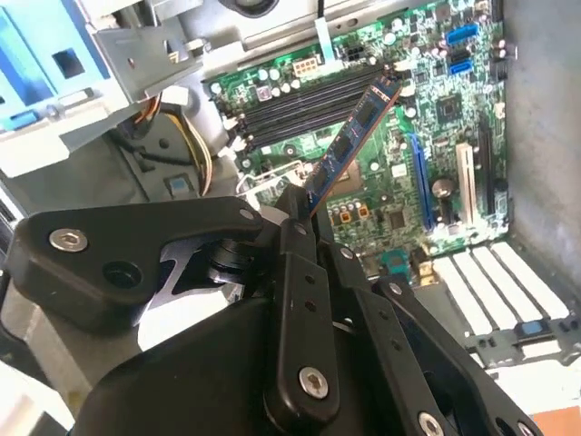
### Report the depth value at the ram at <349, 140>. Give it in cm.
About 13.8 cm

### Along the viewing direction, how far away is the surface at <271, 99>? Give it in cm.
About 31.0 cm

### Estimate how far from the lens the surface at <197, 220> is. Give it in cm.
About 9.6 cm

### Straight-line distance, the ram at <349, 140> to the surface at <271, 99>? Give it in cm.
About 19.1 cm

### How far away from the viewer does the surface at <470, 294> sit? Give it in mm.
About 337 mm

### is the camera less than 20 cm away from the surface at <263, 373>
Yes

